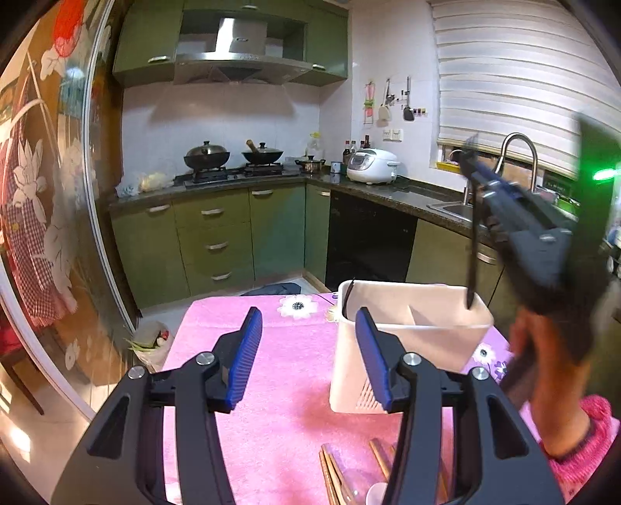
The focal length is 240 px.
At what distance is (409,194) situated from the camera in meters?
1.143

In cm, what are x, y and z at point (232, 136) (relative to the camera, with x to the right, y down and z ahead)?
(-60.6, -95.8, 168.6)

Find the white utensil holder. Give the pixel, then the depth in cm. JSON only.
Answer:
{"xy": [411, 334], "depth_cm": 16.6}

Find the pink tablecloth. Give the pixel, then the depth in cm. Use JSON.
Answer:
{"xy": [272, 427], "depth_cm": 22.0}

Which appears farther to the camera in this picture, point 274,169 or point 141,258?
point 274,169

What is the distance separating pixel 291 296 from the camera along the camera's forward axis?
0.460 m

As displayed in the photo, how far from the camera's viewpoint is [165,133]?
138.9 cm

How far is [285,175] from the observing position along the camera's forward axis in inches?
61.15

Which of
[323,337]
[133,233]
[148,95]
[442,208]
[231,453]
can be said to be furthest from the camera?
[148,95]

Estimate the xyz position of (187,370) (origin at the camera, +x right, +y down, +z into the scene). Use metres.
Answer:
(-0.042, 0.040, 0.068)

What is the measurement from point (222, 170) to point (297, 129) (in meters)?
0.859

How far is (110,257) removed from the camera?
1.009 meters

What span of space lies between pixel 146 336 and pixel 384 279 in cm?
123.8

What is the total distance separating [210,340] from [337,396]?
22.1cm

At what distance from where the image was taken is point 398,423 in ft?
0.719

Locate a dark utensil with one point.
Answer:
(347,300)

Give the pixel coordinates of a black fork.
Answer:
[474, 249]

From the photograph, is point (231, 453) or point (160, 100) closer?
point (231, 453)

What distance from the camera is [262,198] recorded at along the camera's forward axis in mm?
1455

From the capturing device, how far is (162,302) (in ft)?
4.436

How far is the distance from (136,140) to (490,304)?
2.271 m
